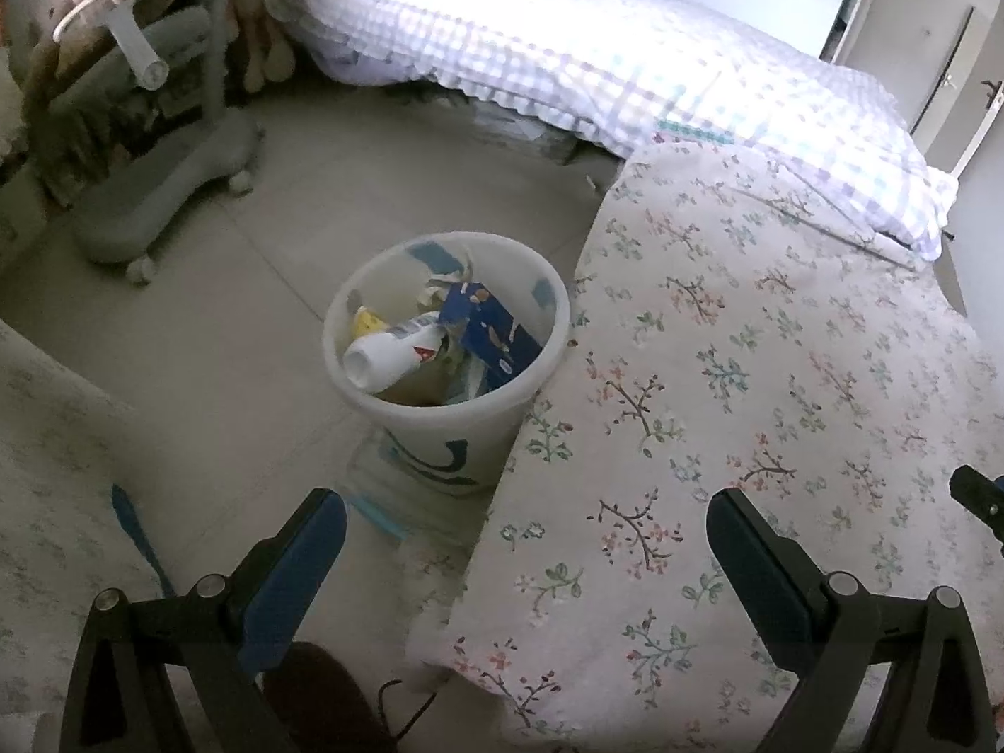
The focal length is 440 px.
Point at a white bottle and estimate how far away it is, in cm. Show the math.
Location: (383, 358)
Opposite edges: (385, 330), (407, 374)
Span in the image = sqrt((407 - 385)^2 + (374 - 330)^2) = 49 px
Actual span ≈ 3.2 cm
Depth = focal length * actual span / span in the image = 440 * 3.2 / 49 = 28.7 cm
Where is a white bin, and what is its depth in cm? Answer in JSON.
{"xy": [457, 447], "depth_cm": 31.5}
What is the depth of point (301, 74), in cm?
112.1
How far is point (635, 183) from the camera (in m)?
0.436
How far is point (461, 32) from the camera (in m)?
0.636
